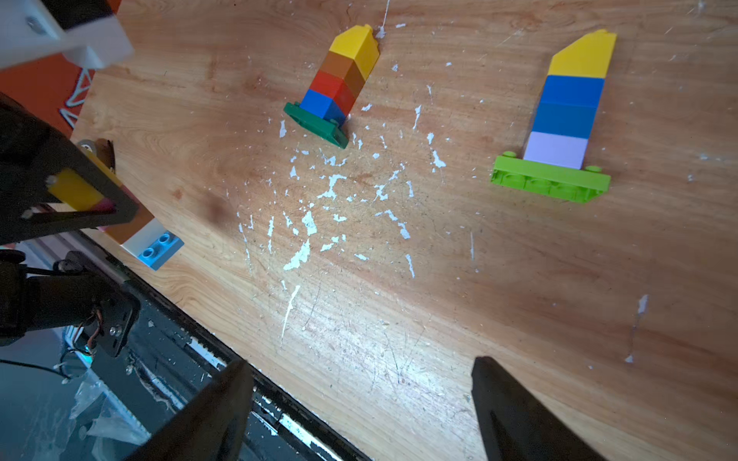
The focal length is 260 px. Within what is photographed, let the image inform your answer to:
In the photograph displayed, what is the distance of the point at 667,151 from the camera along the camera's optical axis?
6.80 inches

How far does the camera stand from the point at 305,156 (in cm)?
27.8

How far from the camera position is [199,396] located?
7.5 centimetres

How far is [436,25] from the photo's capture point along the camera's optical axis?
24.6cm

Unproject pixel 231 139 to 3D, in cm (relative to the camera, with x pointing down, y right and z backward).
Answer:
(-9.8, -16.1, -32.1)

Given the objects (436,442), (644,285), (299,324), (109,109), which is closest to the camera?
(644,285)

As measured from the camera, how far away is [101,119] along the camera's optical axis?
0.445 metres

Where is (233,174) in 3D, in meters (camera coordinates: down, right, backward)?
(-0.056, -0.153, -0.311)

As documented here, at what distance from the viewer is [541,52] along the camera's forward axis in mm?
209

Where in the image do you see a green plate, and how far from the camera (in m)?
(316,126), 0.240 m

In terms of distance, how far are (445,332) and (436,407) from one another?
2.08 inches

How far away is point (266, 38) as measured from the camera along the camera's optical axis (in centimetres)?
32.7

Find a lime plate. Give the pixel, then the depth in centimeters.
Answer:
(551, 180), 16.7 centimeters

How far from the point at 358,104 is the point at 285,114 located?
0.089 metres

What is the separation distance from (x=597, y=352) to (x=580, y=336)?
0.040 ft

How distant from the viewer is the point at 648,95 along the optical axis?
181mm

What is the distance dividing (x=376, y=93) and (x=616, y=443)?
30.3cm

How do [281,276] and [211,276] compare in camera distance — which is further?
[211,276]

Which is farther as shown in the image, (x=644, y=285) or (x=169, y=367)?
(x=169, y=367)
